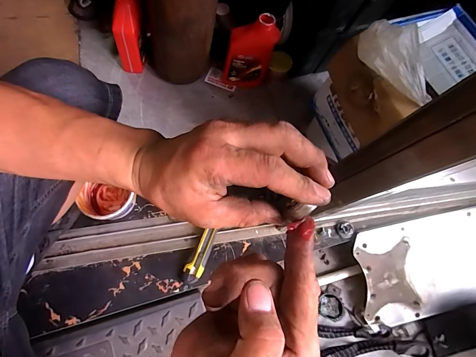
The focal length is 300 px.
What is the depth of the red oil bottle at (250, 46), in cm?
73.0
